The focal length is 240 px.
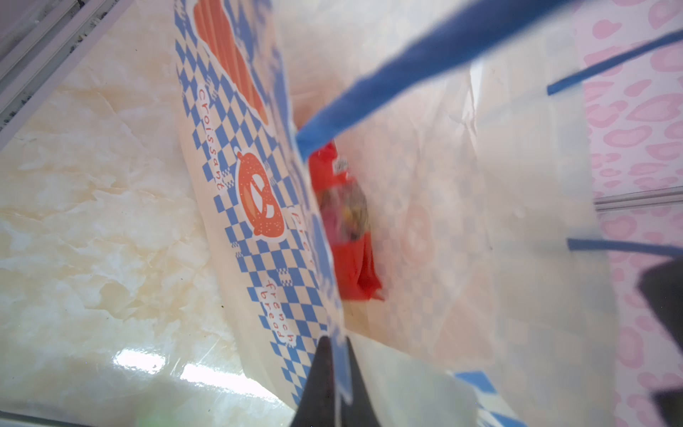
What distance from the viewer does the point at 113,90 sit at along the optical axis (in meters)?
0.262

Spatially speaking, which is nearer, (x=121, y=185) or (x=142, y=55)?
(x=121, y=185)

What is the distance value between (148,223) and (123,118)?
4.39 inches

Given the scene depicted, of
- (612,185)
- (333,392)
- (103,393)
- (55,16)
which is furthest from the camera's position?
(612,185)

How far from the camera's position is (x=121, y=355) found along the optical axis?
236mm

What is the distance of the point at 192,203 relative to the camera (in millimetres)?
279

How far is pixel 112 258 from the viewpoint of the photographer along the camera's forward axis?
243 mm

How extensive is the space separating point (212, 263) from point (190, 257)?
0.081 ft

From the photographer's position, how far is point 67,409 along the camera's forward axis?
216 mm

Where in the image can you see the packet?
(355,269)

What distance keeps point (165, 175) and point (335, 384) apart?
292 mm

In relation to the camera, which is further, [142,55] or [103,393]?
[142,55]

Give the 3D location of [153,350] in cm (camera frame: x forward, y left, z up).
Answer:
(24.7, 18.7, -13.3)

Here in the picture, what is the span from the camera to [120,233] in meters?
0.248

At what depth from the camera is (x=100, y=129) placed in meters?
0.253

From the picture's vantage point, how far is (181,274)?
266 mm

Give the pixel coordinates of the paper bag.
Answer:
(237, 221)

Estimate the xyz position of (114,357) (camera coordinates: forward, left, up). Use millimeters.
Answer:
(234, 216, -133)

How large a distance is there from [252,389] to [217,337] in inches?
2.86
